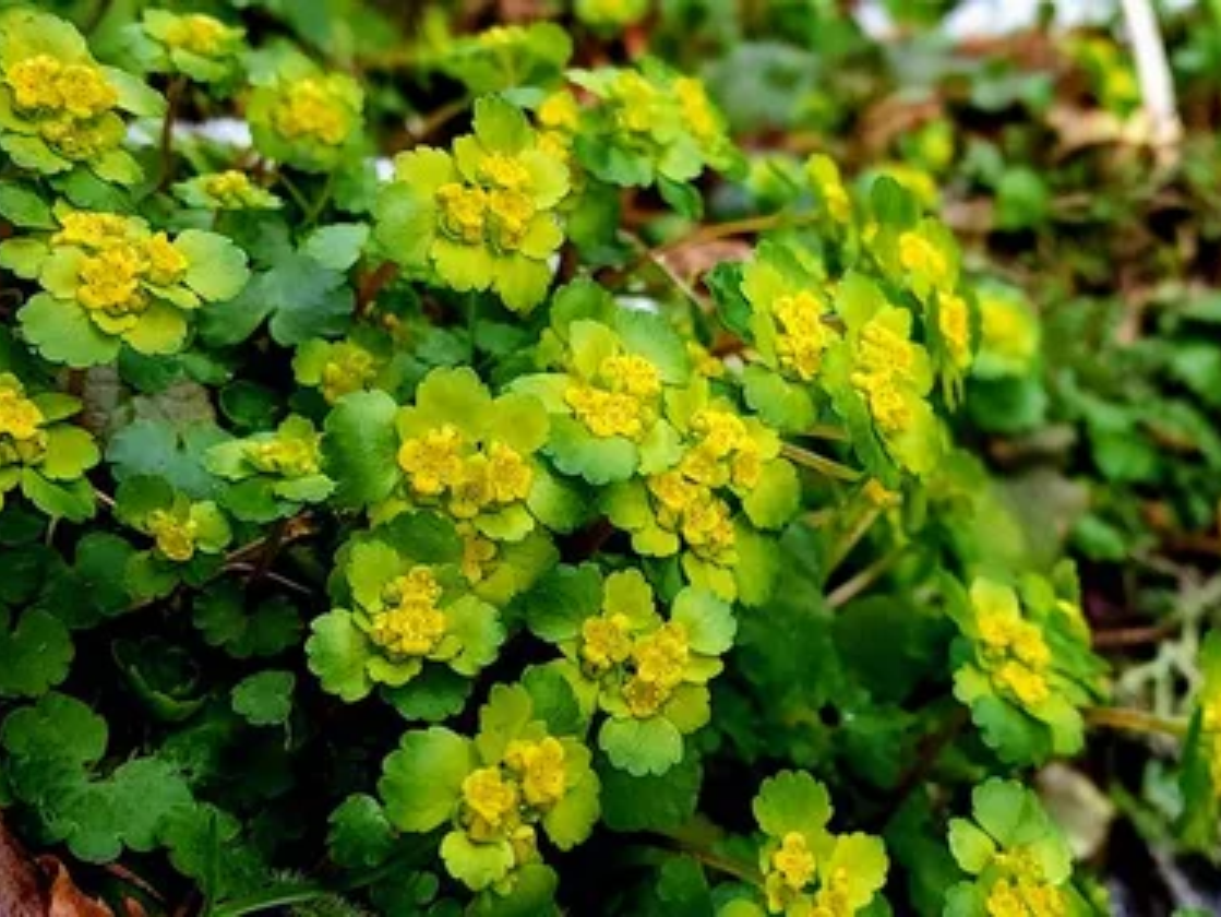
**Question:** How far does the green leaf at pixel <11, 650> sit from the yellow flower cluster at pixel <463, 473>? Measure in cm. Roughly is fine. Format: JSON
**Answer:** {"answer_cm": 6}

**Question:** How far does the surface at <1039, 718> sit from the surface at <639, 378>? Measure in cm. Roughly is fine. Format: JSON
**Answer:** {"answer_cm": 8}

**Question:** How far does the surface at <895, 414> sit from the surface at <1081, 535>? Measure in cm. Roughly is fine. Format: JSON
**Answer:** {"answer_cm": 13}

**Question:** Can you tell me which is farther away, the yellow flower cluster at pixel <463, 473> or the surface at <1081, 535>? Format: JSON
**Answer:** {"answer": "surface at <1081, 535>"}

**Question:** Check: the green leaf at pixel <11, 650> nearer than 50 cm to camera? Format: JSON
**Answer:** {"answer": true}

